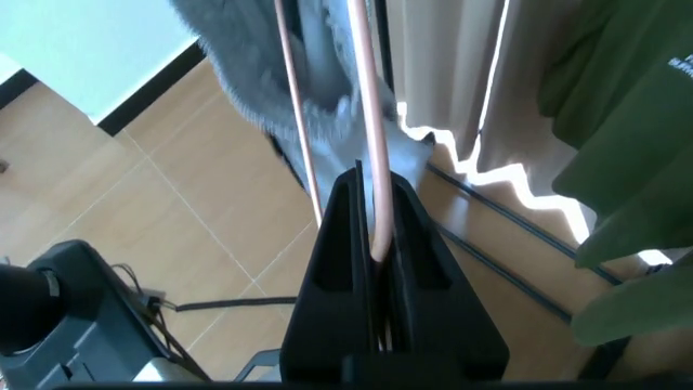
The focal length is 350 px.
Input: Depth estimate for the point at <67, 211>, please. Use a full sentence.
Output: The distance between the lens and the point at <67, 211> is 58.4 inches.
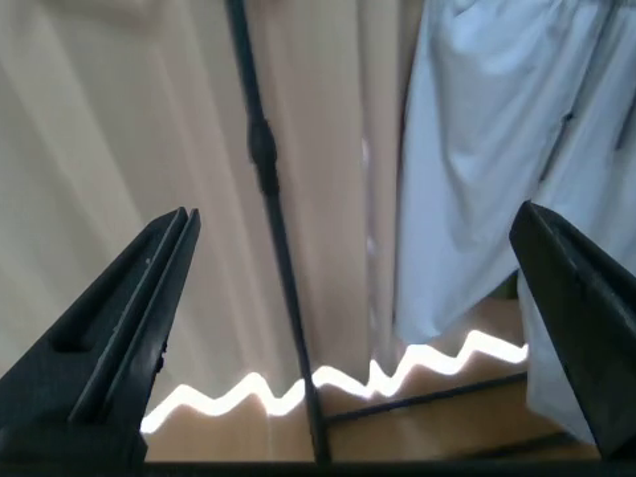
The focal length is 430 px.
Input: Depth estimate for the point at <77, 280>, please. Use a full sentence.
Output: The distance between the lens and the point at <77, 280> is 34.8 inches.
